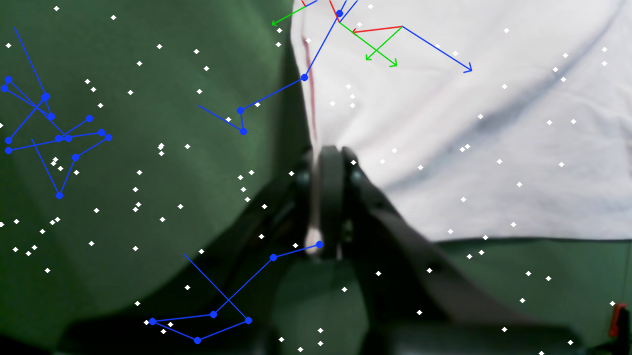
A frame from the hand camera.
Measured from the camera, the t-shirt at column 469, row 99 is 18.9 centimeters away.
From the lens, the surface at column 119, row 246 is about 15.4 centimeters away.
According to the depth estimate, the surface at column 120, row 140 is 15.8 centimeters from the camera.
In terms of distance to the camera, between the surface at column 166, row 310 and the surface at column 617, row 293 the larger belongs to the surface at column 617, row 293.
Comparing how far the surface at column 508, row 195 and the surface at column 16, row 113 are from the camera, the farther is the surface at column 508, row 195.
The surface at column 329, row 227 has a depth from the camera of 10.1 centimeters.
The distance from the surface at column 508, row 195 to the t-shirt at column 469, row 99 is 8.3 centimeters.
